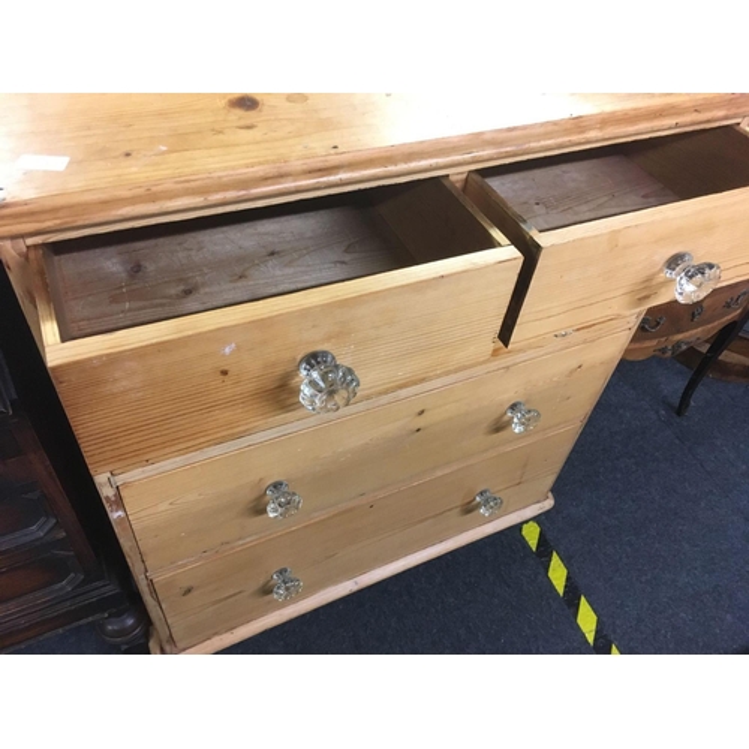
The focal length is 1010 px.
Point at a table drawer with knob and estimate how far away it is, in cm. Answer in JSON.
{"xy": [358, 454], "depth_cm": 147.9}
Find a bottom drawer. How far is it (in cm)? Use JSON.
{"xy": [354, 541], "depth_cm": 172.8}
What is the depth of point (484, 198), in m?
1.346
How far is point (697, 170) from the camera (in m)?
1.527
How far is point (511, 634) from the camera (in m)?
1.924
